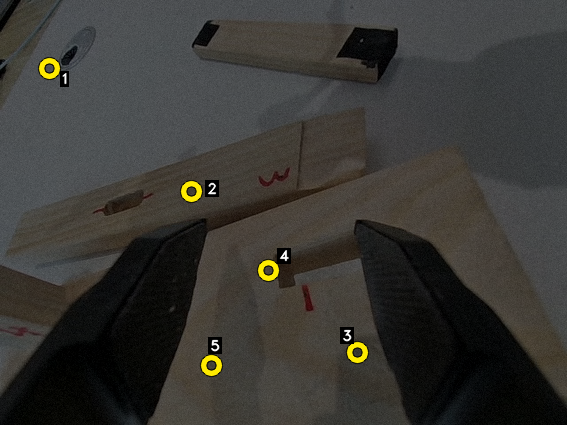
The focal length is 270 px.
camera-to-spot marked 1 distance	11.9in
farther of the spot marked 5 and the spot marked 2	the spot marked 2
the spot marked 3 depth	3.8in
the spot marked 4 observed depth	4.6in
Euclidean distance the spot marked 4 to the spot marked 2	2.6in
